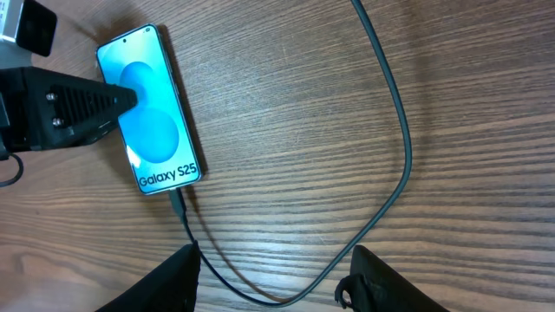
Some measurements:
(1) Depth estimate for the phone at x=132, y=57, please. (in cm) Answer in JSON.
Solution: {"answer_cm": 25.1}
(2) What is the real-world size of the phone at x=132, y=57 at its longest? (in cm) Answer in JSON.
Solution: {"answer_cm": 14.5}
